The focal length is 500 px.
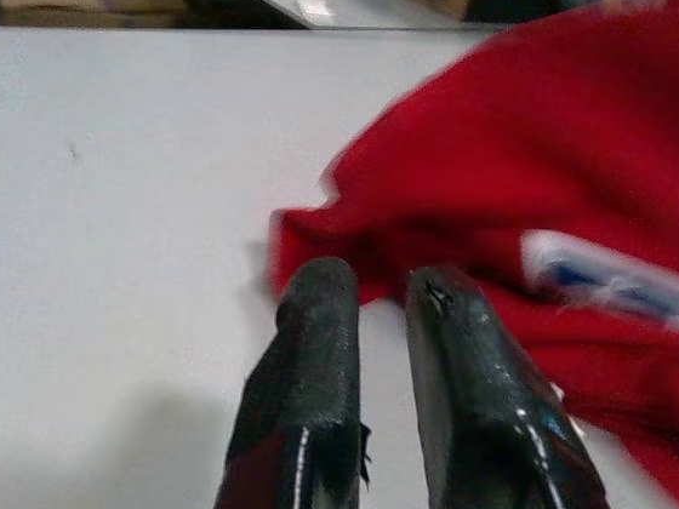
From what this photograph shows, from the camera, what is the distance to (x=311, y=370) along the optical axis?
0.213ft

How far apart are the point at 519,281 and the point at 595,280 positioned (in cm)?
3.3

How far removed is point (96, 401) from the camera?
206 millimetres

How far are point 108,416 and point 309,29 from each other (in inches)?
27.30

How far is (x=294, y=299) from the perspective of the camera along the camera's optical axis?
3.20 inches

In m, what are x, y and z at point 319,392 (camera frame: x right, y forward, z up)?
(-0.002, 0.062, -0.017)

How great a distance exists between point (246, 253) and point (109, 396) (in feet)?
0.368

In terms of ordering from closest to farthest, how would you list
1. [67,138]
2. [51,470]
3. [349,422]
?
[349,422] → [51,470] → [67,138]

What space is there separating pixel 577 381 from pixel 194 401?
176 millimetres

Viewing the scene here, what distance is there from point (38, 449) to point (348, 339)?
172 mm

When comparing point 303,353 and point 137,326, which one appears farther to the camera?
point 137,326

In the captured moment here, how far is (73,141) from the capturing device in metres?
0.360

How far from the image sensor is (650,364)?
225 mm

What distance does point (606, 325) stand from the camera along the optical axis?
22.7cm

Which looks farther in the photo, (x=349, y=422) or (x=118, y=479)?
(x=118, y=479)

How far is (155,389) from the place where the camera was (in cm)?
21.7

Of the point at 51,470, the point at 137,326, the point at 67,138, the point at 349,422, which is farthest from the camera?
the point at 67,138

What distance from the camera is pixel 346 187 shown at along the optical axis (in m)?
0.251

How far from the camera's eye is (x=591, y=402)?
0.232 meters

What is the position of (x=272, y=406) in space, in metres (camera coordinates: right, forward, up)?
(-0.008, 0.062, -0.019)

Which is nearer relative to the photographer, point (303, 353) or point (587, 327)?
point (303, 353)

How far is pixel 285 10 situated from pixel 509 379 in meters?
0.846

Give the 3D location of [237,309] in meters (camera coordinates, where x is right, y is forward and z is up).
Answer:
(-0.054, 0.260, -0.029)
